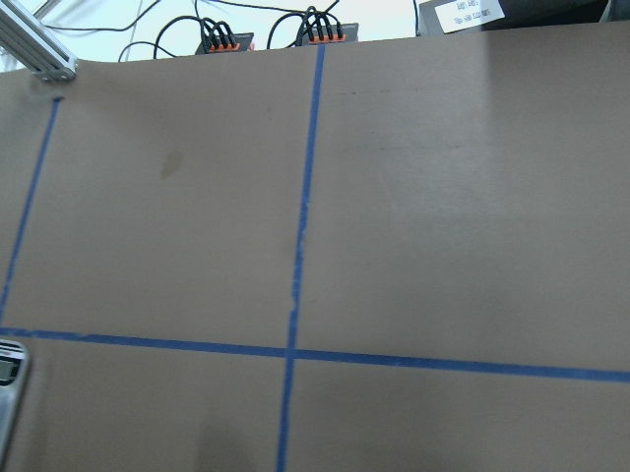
Pixel (507, 448) or pixel (79, 223): which one is nearer the camera?
A) pixel (507, 448) B) pixel (79, 223)
Answer: A) pixel (507, 448)
What is the depth value of pixel (596, 51)?
A) 51.7 centimeters B) 26.3 centimeters C) 13.4 centimeters
Answer: A) 51.7 centimeters
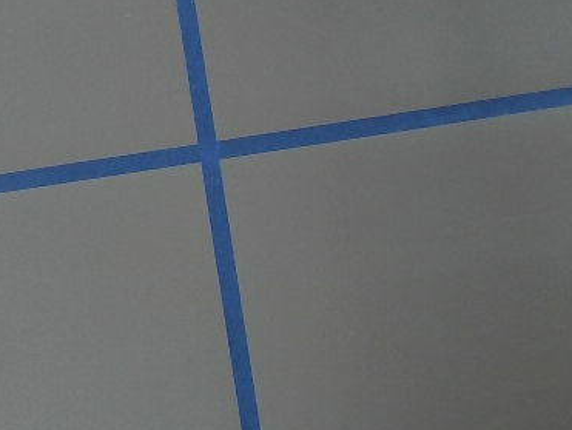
What is the depth value of pixel (434, 105)?
A) 21.2 centimeters B) 11.4 centimeters C) 6.2 centimeters D) 39.3 centimeters
Answer: D) 39.3 centimeters
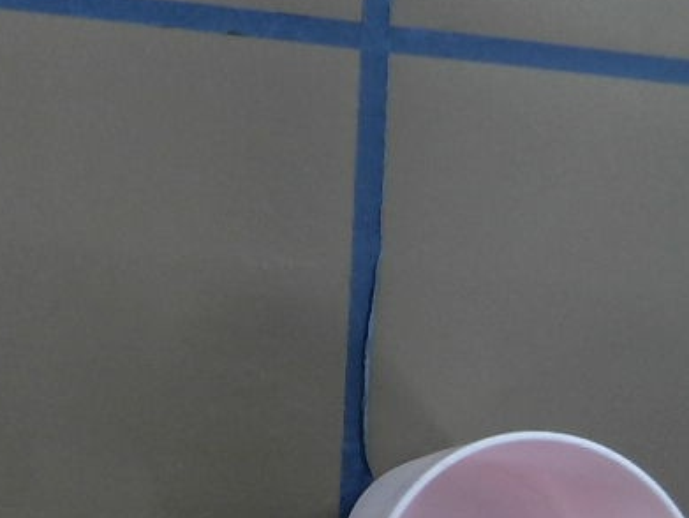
What is the depth value of pixel (629, 189)?
A) 47.8 centimeters B) 28.5 centimeters
Answer: B) 28.5 centimeters
